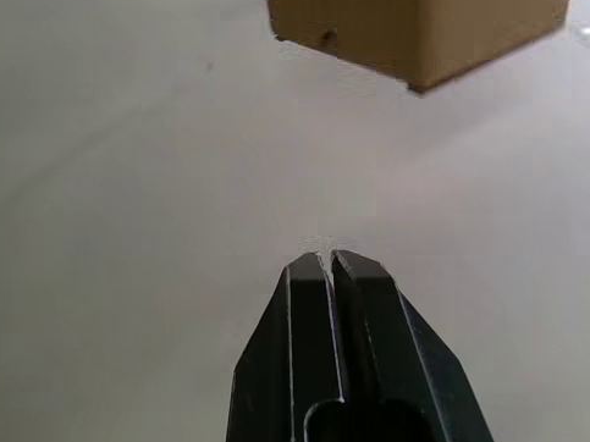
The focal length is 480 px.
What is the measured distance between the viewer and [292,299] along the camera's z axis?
0.074 m

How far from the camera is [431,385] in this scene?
0.062m

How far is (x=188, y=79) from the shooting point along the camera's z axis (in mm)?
288

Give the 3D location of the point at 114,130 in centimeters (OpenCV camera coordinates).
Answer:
(-10.1, -5.1, 26.8)

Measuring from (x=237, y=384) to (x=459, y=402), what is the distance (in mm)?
30

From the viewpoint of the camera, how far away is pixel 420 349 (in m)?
0.067

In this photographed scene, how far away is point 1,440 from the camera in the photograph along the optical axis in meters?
0.183

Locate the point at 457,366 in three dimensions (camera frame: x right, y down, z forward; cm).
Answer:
(2.3, 2.1, 6.6)

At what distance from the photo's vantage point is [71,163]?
0.841 ft

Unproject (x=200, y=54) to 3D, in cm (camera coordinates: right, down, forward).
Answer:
(-5.9, -10.3, 30.0)

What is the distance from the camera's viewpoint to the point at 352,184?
237 millimetres

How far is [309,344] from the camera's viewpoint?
67mm

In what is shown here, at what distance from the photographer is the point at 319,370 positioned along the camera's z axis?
0.063 meters
